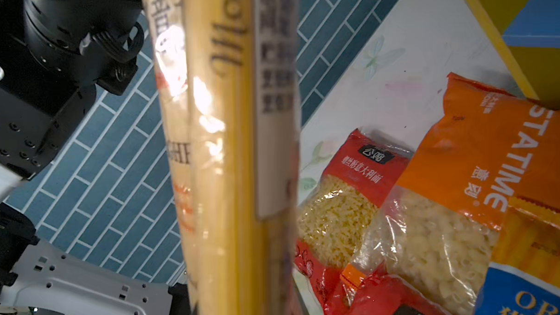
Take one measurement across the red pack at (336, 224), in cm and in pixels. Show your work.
Real size ≈ 20.8 cm
Edge pixels: (311, 286), (372, 139)
Size in pixels = √((372 − 311)² + (286 − 139)²) = 159 px
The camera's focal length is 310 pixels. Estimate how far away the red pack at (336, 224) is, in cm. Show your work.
Depth = focal length × real size / size in pixels = 310 × 20.8 / 159 = 40.6 cm
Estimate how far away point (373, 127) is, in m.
0.523
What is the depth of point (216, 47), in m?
0.047
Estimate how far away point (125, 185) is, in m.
0.692
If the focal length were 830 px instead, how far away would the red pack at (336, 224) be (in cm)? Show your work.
Depth = focal length × real size / size in pixels = 830 × 20.8 / 159 = 108.6 cm
